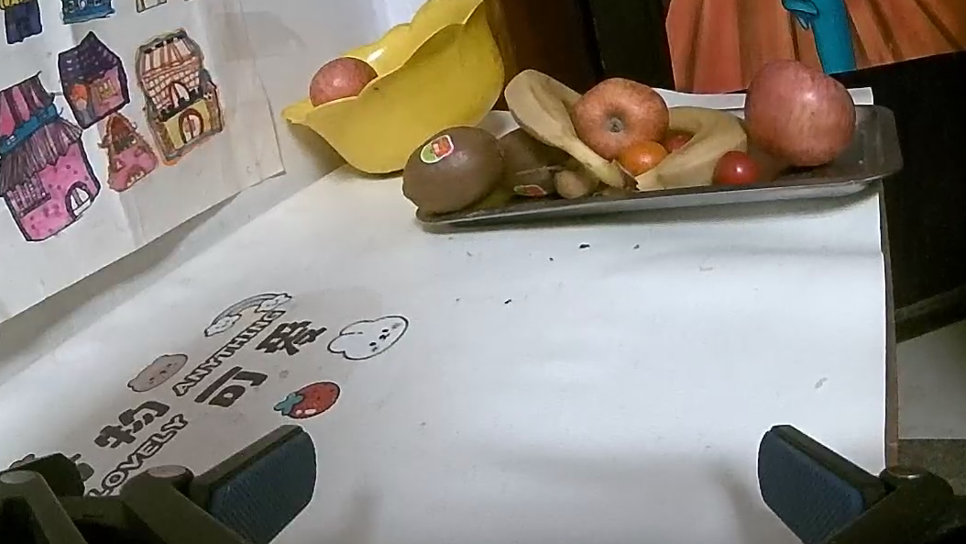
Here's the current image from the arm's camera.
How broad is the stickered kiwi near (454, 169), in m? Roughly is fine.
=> Approximately 0.07 m.
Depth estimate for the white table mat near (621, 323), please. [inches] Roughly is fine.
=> Its depth is about 11 in.
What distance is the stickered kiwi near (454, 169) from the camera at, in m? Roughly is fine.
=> It's 0.41 m away.
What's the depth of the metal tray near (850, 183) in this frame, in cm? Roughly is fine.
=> About 32 cm from the camera.
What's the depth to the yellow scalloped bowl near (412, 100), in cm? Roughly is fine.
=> Close to 53 cm.
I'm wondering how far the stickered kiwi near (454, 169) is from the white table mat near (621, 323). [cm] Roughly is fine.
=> My estimate is 17 cm.
